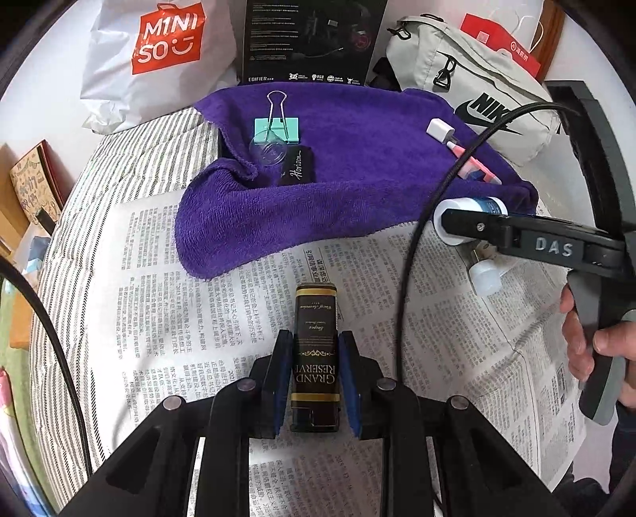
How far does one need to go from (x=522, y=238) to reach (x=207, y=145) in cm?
26.8

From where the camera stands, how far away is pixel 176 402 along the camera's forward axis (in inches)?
2.58

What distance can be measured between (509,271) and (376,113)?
0.841ft

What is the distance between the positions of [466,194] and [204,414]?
0.730 ft

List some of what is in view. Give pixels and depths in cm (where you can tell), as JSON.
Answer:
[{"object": "black box", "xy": [310, 40]}, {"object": "grey-and-white striped cover", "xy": [119, 167], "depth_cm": 18.3}, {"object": "white shopping bag", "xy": [131, 68]}]

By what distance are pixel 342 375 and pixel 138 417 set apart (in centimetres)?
11.2

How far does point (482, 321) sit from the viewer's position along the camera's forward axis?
0.144 m

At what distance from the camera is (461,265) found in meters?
0.168

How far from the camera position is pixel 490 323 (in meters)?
0.143

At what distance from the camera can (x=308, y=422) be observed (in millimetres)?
99

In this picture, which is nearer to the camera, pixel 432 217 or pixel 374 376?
pixel 374 376

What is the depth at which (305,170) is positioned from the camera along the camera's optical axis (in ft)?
0.545

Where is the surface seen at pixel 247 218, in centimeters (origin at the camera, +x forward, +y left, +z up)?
(12.8, 3.6, 3.2)

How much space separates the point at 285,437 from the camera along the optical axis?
99 millimetres

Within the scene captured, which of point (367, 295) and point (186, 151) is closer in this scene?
point (367, 295)

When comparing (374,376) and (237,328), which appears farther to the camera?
(237,328)

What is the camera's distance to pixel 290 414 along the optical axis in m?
0.106

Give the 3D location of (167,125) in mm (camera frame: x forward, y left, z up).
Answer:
(227, 188, 193)
